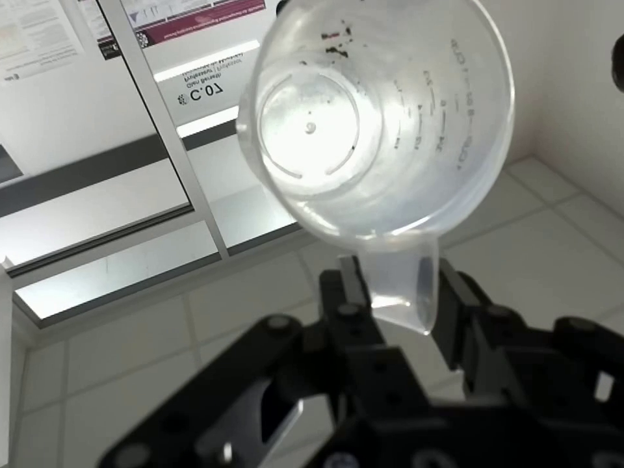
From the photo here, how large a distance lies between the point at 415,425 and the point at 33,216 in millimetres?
3049

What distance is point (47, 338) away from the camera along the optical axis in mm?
3043

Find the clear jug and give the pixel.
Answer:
(433, 150)

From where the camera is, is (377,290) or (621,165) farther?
(621,165)

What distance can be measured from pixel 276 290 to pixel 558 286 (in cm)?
155.3

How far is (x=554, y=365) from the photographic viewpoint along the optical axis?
0.330 feet

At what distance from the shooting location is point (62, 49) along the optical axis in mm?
2182

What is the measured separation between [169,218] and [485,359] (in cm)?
291.4

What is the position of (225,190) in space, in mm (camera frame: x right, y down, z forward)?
(-539, -274, 2971)

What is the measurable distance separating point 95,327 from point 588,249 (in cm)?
295.0

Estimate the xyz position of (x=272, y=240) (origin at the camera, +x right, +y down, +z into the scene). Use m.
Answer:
(-0.267, 0.041, 3.167)

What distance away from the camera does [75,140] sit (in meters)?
2.460

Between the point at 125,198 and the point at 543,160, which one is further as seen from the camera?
the point at 543,160

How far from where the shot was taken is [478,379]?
5.06 inches

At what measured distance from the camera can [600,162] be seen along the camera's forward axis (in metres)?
2.677

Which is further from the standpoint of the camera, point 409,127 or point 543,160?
point 543,160

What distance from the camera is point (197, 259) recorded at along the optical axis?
3.112 metres

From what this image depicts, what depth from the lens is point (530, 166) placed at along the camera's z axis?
10.178 feet
